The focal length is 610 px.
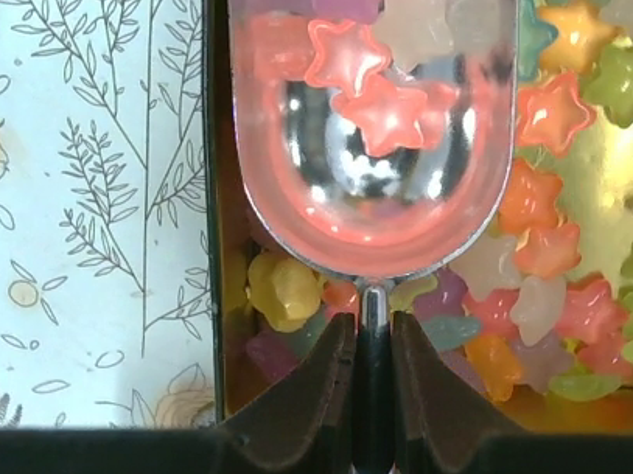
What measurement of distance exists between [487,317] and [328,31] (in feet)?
0.314

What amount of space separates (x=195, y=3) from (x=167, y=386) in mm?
121

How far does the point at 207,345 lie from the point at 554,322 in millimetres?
109

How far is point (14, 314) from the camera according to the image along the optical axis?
0.206 m

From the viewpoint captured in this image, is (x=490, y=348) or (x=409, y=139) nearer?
(x=409, y=139)

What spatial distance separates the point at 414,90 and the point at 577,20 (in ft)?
0.187

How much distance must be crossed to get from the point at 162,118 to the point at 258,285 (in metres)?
0.054

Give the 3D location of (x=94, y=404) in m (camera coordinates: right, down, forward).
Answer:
(-0.075, 0.057, 0.215)

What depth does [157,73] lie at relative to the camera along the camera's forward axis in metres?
0.173

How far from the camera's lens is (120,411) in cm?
21.5

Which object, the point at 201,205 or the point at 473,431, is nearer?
the point at 473,431

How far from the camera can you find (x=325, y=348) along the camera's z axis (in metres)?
0.115

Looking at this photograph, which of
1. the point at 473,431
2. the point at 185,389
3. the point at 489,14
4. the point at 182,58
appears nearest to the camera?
the point at 473,431

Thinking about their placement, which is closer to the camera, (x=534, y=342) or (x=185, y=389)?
(x=534, y=342)

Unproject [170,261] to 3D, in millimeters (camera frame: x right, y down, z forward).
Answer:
(-44, 8, 193)

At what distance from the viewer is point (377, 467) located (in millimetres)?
116

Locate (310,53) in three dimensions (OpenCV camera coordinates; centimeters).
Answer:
(-0.1, -3.5, 12.0)

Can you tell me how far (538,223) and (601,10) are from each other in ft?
0.183

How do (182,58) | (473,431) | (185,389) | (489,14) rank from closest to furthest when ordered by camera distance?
(473,431), (489,14), (182,58), (185,389)

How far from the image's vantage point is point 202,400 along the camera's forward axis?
0.689ft

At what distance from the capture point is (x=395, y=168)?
0.124m

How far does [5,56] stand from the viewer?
6.94 inches

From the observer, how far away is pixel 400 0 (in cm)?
11.7
